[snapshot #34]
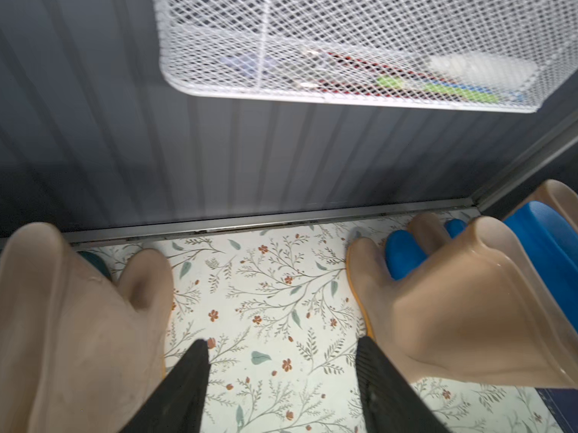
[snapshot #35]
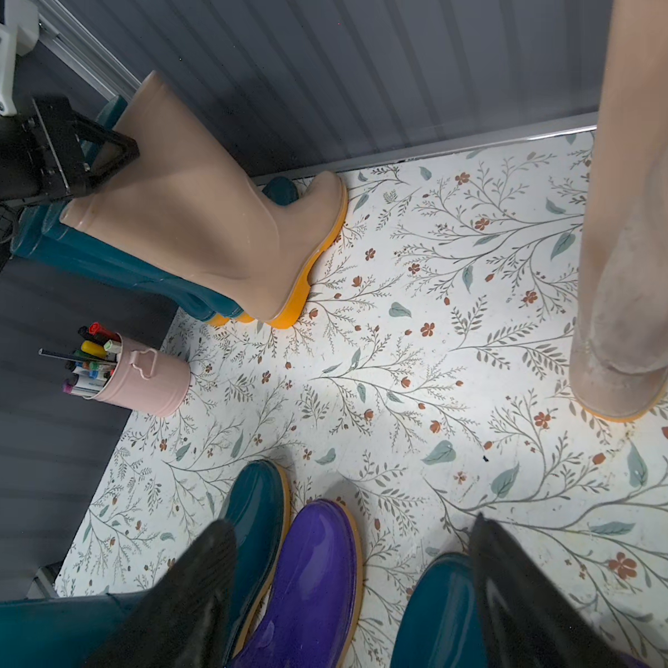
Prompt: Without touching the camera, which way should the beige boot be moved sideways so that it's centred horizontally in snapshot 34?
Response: Left

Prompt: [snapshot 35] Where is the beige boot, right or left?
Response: Left

